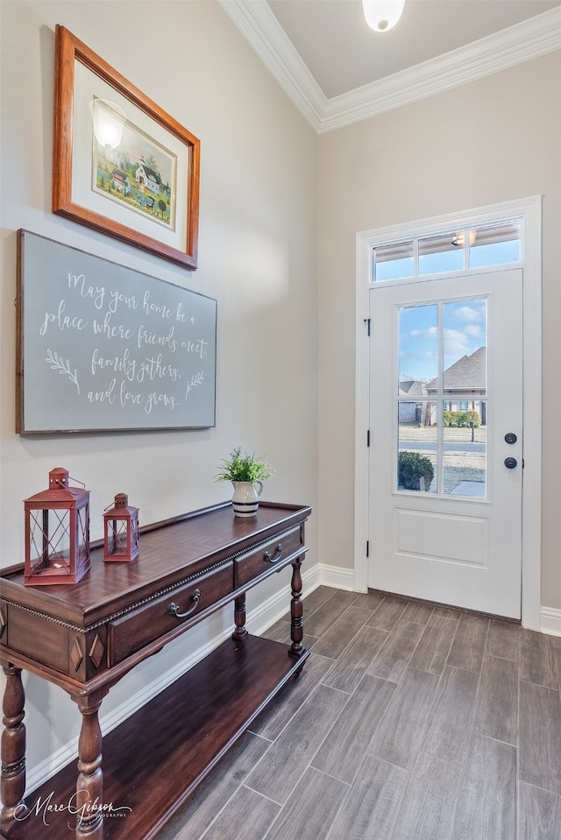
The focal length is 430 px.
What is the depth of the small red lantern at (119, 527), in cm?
127.4
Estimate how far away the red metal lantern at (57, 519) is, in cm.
115.1
